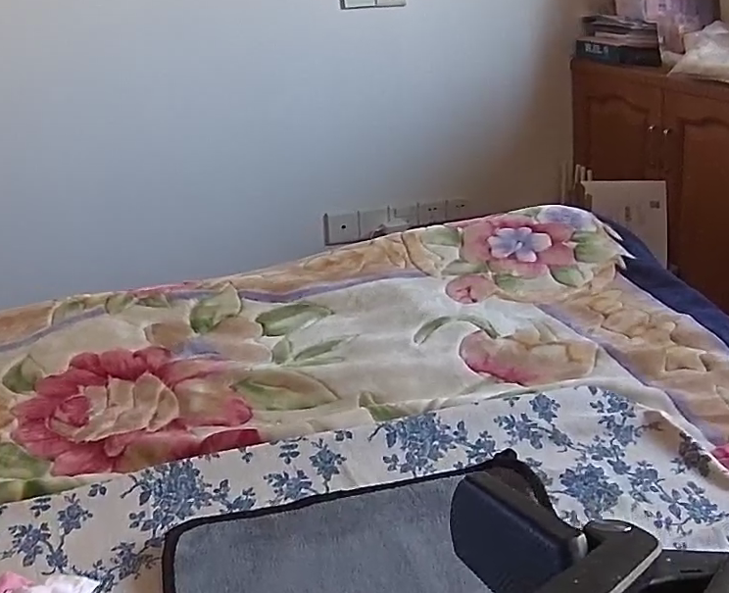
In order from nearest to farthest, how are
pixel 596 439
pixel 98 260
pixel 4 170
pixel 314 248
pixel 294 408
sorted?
pixel 596 439 → pixel 294 408 → pixel 4 170 → pixel 98 260 → pixel 314 248

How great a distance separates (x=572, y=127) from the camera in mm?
2006

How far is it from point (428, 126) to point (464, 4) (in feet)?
1.12

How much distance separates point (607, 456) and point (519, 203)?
148.2 centimetres

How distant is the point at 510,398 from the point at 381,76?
125.0cm

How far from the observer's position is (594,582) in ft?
0.28

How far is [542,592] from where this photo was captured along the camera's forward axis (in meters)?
0.08

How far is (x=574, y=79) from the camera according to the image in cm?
193.9

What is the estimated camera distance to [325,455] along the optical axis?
2.120 feet

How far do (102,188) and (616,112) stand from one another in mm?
1323

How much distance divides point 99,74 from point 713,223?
1449 mm

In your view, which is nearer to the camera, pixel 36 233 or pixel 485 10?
pixel 36 233

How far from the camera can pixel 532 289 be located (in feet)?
3.33

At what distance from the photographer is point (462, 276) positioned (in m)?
1.05

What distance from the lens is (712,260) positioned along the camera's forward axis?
1565mm

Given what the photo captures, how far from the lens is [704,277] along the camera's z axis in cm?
159.7

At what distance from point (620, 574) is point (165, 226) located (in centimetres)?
172.9

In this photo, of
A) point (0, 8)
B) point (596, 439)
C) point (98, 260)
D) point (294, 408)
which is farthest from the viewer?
point (98, 260)

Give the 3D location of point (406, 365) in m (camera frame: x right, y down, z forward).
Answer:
(0.048, 0.077, 0.829)

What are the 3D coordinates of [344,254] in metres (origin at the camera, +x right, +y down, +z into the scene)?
(-0.030, -0.063, 1.097)

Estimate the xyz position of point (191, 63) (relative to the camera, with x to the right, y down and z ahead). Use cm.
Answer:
(-38.9, -54.9, 161.3)

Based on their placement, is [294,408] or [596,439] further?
[294,408]

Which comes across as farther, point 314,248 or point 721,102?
point 314,248
